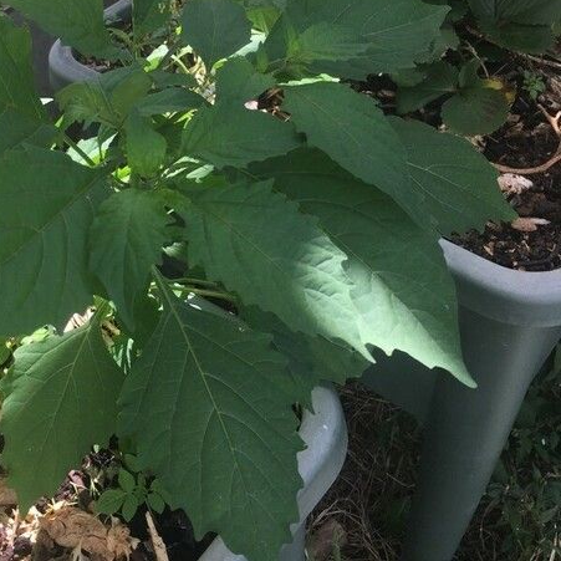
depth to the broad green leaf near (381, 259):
100 cm
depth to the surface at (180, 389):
100 cm
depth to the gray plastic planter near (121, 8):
157 cm
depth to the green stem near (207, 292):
112 cm
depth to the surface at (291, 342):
106 cm
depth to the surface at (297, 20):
109 cm
